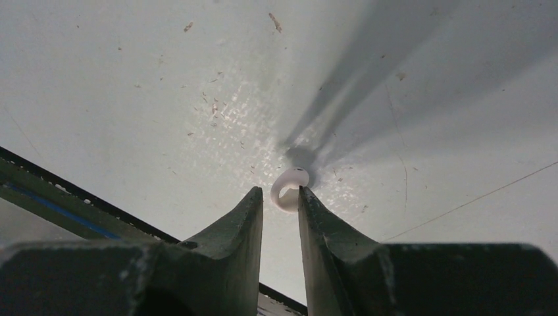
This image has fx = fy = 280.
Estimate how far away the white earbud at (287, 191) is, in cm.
16.8
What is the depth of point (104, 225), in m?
0.31
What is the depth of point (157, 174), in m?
0.20
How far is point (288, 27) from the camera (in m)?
0.10
